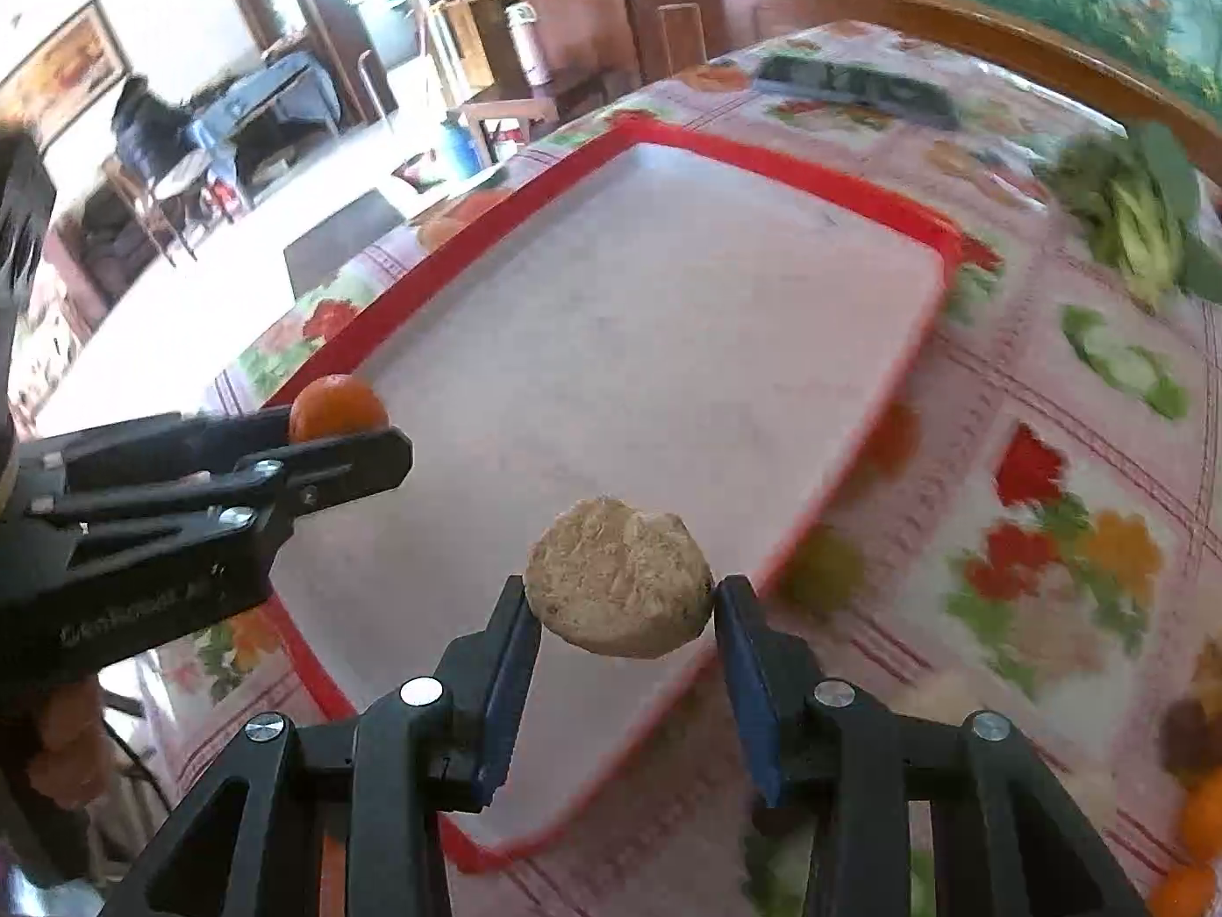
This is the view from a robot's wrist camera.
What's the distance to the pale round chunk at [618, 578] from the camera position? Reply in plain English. The pale round chunk at [618, 578] is at a depth of 0.11 m.
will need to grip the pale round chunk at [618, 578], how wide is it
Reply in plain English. The breadth of the pale round chunk at [618, 578] is about 0.04 m.
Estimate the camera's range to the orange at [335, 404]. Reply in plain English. The orange at [335, 404] has a depth from the camera of 0.14 m.
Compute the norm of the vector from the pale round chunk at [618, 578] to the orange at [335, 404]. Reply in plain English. Measured in 3D, the distance from the pale round chunk at [618, 578] to the orange at [335, 404] is 0.10 m.
